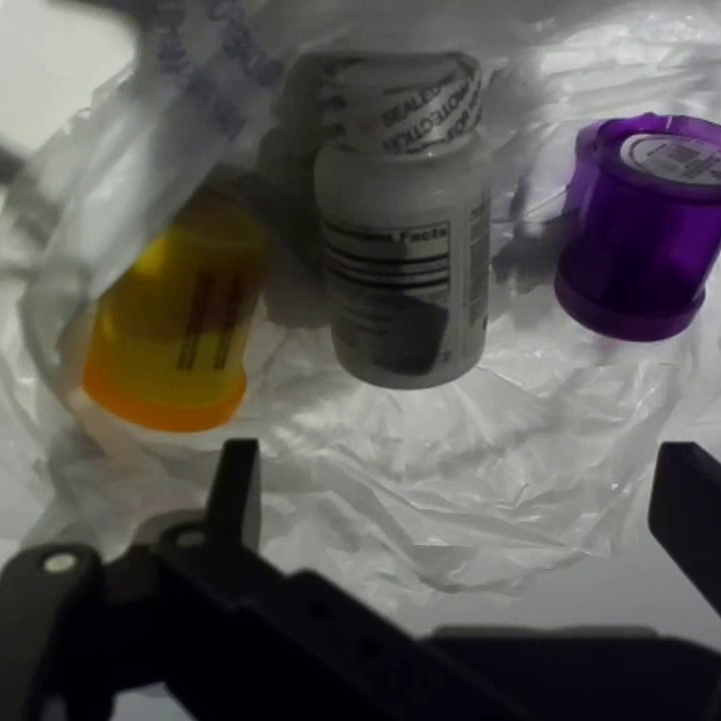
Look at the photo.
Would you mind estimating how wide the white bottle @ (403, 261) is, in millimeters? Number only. 44
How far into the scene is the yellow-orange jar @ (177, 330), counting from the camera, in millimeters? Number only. 196
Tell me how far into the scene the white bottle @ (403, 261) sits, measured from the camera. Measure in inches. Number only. 7.2
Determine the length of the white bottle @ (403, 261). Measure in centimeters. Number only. 9.0
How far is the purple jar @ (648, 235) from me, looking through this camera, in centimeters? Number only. 19.9
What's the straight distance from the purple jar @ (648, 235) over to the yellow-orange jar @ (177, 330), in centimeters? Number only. 12.9
